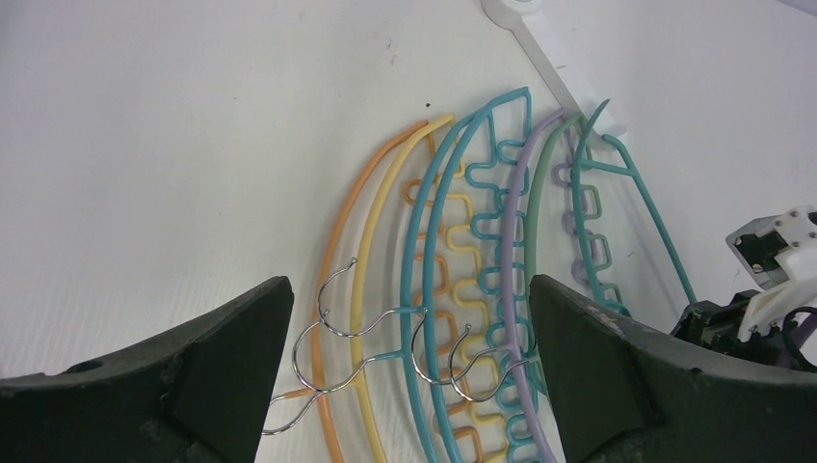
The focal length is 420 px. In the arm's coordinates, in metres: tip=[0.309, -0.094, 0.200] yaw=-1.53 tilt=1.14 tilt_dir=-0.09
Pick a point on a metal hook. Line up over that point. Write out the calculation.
Metal hook: pixel (484, 352)
Going straight down, the gripper lands at: (350, 311)
Gap right in the image ≈ 0.114 m
Gap up in the image ≈ -0.032 m
Image right, in the arm's axes = (cos(yaw), sin(yaw)) = (cos(-1.53), sin(-1.53)) = (0.041, -0.999)
Image up, in the arm's axes = (-sin(yaw), cos(yaw)) = (0.999, 0.041)
Move = gap right × image right + gap up × image up = 0.114 × (0.041, -0.999) + (-0.032) × (0.999, 0.041) = (-0.027, -0.115) m
New position = tip + move = (0.309, -0.094) + (-0.027, -0.115) = (0.282, -0.209) m
Distance to move = √((-0.027)² + (-0.115)²) = 0.118 m
Lined up before moving (within 0.02 m)? 0.118 ≥ 0.02, so no
